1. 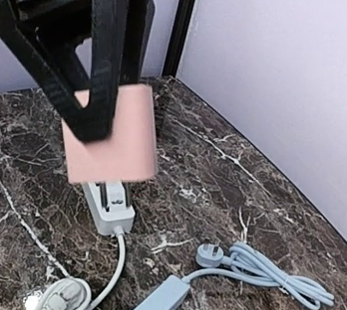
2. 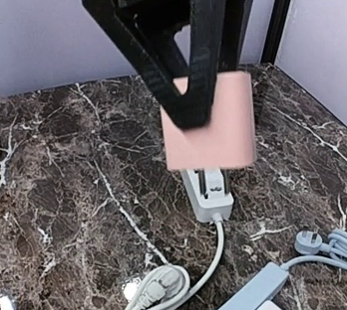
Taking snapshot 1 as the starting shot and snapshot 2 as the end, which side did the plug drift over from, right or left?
left

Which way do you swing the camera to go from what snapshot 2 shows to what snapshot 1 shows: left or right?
right

